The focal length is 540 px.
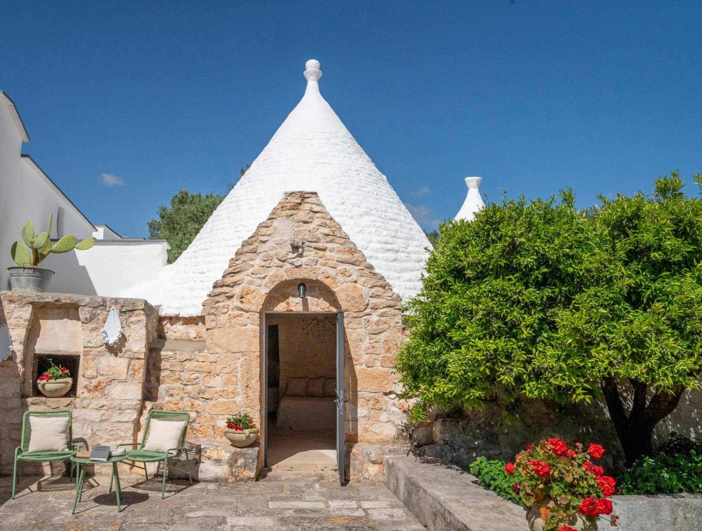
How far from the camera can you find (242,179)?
397 inches

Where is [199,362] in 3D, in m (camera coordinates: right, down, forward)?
(-1.91, 1.22, 6.79)

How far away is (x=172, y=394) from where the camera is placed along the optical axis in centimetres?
686

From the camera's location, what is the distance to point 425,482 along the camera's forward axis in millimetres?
5148

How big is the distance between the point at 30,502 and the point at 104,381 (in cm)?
152

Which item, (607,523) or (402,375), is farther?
(402,375)

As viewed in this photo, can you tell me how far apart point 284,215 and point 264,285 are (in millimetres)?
915

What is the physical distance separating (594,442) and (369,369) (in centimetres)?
281

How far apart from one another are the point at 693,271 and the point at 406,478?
11.1 ft

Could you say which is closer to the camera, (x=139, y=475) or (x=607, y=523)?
(x=607, y=523)

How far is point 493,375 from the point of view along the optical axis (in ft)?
16.8

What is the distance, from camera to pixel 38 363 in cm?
718

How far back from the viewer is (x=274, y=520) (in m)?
5.10

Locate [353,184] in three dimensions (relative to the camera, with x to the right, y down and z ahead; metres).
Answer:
(0.05, -1.42, 9.46)

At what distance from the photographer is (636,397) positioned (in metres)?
5.53

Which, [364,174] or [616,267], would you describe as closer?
[616,267]

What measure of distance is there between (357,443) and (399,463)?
2.65 feet

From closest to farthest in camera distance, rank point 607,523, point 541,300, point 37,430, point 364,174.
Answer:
point 607,523 < point 541,300 < point 37,430 < point 364,174

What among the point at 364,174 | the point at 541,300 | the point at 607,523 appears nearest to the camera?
the point at 607,523

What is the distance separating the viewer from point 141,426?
6.69m

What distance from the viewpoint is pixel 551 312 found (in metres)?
5.03

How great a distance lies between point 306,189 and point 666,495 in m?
6.69

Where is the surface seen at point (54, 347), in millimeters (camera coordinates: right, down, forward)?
(-3728, 1036, 6770)
